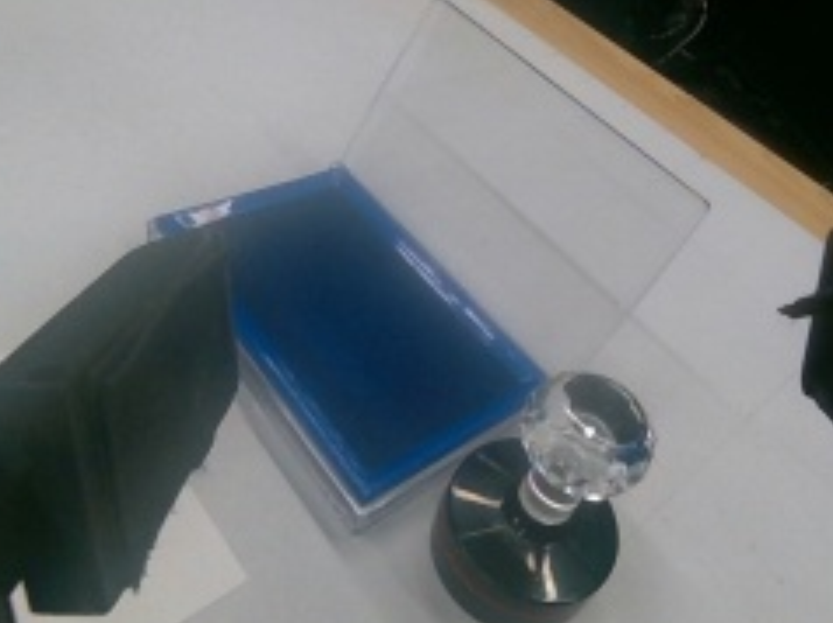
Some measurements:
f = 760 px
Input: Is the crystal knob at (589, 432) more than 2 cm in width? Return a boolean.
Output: true
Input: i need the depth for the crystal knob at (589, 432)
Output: About 185 mm from the camera.
